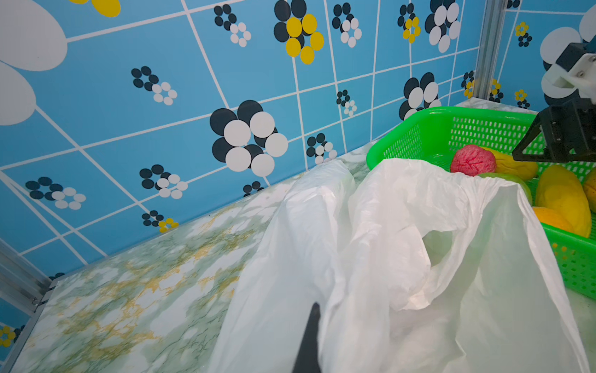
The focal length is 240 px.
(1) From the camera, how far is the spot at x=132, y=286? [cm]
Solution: 43.7 cm
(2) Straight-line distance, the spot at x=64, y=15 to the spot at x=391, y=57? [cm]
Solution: 60.7 cm
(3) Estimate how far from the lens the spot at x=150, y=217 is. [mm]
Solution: 545 mm
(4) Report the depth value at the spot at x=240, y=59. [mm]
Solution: 469 mm
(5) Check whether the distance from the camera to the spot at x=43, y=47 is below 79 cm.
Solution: Yes
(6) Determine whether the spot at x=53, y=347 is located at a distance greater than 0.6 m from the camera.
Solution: No
